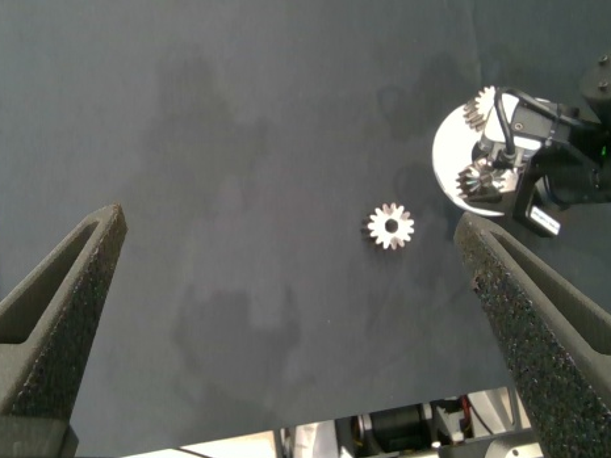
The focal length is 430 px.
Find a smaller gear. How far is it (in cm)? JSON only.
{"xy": [392, 223], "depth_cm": 47.0}
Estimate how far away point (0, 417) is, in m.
0.064
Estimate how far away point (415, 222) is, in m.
0.498
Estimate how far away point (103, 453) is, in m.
0.451
